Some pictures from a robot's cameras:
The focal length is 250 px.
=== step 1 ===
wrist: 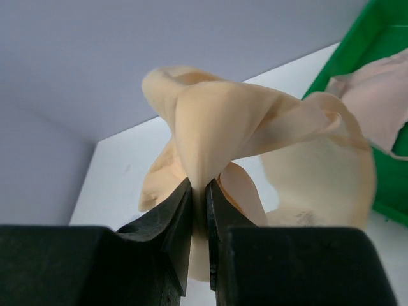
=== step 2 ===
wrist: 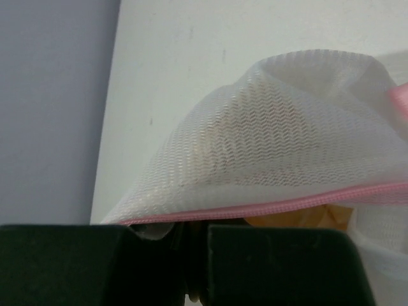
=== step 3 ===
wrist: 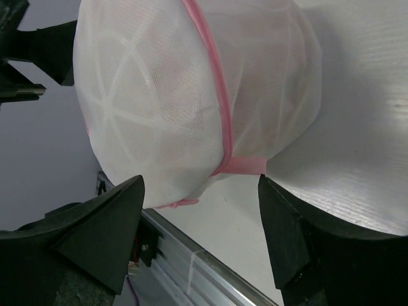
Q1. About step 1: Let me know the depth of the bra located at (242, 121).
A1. 13.2 cm

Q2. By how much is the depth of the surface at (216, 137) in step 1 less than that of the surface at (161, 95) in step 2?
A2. 24.3 cm

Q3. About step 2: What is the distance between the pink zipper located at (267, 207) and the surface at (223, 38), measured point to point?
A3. 25.4 cm

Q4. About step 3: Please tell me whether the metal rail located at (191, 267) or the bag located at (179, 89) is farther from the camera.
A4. The metal rail

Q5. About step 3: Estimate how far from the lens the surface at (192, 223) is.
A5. 35.9 cm

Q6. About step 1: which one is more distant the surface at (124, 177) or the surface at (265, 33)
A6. The surface at (124, 177)

